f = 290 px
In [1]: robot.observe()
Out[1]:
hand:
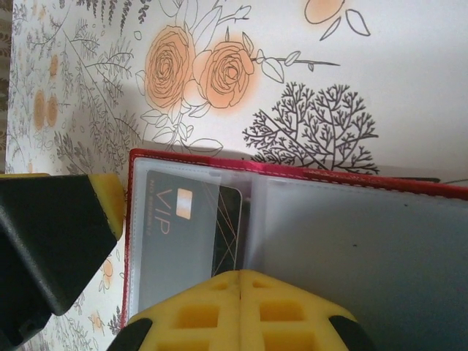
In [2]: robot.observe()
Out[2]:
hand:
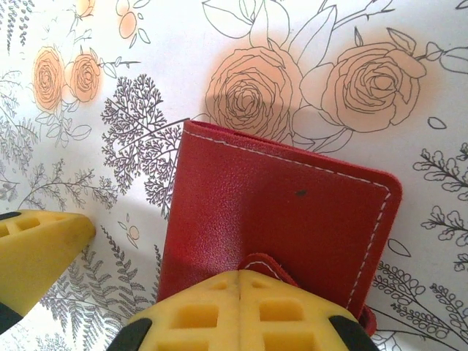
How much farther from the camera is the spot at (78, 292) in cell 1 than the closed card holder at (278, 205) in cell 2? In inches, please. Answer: 1.4in
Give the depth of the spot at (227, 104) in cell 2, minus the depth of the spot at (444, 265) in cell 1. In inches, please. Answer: 1.8in
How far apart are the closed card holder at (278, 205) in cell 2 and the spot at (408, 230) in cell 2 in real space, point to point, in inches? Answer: about 1.5in
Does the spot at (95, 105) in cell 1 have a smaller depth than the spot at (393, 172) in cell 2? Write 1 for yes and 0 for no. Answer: 0
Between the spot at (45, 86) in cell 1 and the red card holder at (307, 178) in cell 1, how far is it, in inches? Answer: about 11.1in
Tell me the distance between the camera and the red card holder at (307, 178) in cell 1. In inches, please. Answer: about 3.4in
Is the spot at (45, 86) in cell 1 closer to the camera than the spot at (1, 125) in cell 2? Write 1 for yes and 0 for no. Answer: 0
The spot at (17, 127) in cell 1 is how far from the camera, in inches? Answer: about 13.4in
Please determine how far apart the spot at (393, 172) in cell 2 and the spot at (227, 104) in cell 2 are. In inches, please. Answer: about 2.5in
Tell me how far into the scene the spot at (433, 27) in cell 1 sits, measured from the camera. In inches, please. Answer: about 2.6in
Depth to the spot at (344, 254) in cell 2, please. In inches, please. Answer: about 3.0in
